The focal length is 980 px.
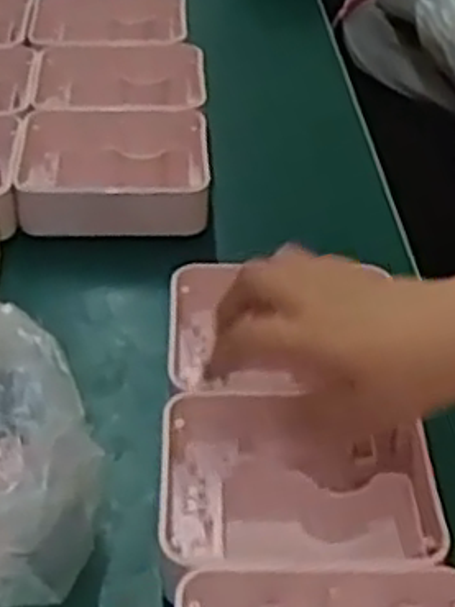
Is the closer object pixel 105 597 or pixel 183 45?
pixel 105 597

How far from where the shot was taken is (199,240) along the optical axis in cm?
65.1

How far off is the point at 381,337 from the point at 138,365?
0.187 metres

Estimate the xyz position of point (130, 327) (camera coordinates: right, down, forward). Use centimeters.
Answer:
(-5.8, 1.4, 58.7)

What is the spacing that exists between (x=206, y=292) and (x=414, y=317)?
171mm

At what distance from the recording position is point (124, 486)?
50.8 cm

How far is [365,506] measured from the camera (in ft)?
1.593

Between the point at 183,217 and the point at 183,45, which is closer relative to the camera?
the point at 183,217

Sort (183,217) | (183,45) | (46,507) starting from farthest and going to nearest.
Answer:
(183,45), (183,217), (46,507)

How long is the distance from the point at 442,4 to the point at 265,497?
1.757 feet

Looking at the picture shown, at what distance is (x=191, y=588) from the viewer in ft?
1.404

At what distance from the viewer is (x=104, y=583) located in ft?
1.544

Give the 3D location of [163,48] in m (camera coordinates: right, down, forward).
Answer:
(-0.050, -0.199, 0.747)

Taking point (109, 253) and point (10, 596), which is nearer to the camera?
point (10, 596)

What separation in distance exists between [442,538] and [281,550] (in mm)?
85

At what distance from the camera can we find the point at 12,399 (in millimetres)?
472

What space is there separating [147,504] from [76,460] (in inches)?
2.80

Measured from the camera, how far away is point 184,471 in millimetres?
504

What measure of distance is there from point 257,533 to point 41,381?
12.9 cm

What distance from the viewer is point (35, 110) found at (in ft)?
2.208

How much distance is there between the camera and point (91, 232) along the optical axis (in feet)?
2.088

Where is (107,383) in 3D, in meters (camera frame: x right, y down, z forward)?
(-0.068, 0.045, 0.557)

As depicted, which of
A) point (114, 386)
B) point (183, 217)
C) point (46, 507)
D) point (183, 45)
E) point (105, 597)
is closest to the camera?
point (46, 507)
